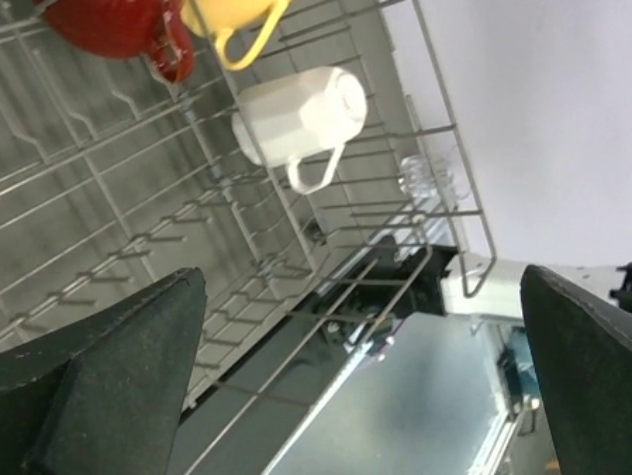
Comparing the surface at (435, 313) and the surface at (518, 378), the smaller distance from the camera belongs to the surface at (435, 313).
Along the camera's viewing axis, the surface at (228, 230) is 59.8 cm out.
Relative to the camera, the surface at (47, 284) sits at a depth of 46.2 cm.
Of the surface at (97, 167) and the surface at (210, 327), the one in front from the camera's view is the surface at (97, 167).
distance from the surface at (228, 230) to the surface at (97, 167) is roughly 15.4 cm
